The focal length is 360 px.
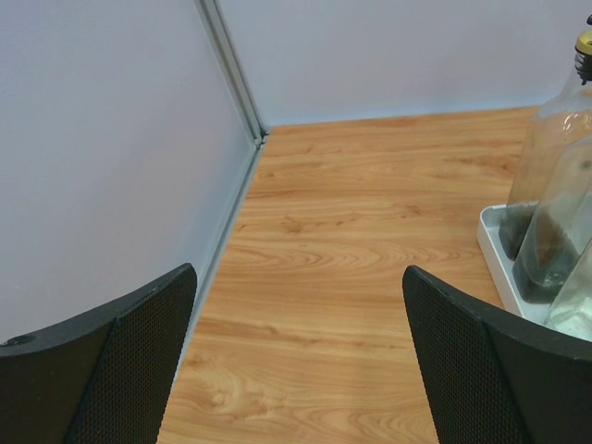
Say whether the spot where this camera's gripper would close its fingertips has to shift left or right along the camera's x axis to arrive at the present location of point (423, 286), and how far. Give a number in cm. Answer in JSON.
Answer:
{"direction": "right", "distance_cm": 4.3}

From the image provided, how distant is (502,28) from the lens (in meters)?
0.57

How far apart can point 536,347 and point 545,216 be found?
327mm

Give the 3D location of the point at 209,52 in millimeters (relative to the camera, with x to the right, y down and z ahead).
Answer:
(-165, -306, 636)

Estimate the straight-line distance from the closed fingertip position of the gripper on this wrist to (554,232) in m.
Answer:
0.30

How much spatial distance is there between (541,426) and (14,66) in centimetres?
44.2

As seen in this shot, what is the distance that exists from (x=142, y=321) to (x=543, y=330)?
0.10 metres

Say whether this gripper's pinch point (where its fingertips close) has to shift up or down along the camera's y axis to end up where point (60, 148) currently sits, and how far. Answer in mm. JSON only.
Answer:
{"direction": "up", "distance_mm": 99}

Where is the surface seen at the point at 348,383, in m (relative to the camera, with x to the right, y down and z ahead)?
(0.051, 0.177, 0.401)

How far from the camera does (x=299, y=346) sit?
0.44 meters

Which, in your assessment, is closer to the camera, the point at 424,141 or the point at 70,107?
the point at 70,107

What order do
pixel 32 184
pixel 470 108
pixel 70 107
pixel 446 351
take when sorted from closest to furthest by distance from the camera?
pixel 446 351 < pixel 32 184 < pixel 70 107 < pixel 470 108

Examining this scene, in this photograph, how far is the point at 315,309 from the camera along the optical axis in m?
0.47

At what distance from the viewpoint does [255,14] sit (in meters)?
0.62

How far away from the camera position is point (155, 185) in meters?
0.50

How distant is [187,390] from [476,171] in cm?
51.6

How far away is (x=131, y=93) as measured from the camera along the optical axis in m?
0.46

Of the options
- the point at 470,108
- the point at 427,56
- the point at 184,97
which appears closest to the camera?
the point at 184,97

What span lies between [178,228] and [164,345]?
1.510ft

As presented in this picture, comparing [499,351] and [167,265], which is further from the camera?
[167,265]

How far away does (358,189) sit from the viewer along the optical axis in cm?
59.4

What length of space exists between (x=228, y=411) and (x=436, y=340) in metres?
0.37

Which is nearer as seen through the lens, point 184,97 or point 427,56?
point 184,97

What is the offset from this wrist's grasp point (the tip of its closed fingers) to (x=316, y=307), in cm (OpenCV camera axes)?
(2.0, 8.8, 32.3)

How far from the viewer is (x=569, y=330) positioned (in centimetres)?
36.0

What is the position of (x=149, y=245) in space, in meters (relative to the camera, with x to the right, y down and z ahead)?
(-0.208, 0.028, 0.489)

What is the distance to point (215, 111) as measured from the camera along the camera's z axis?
25.62 inches
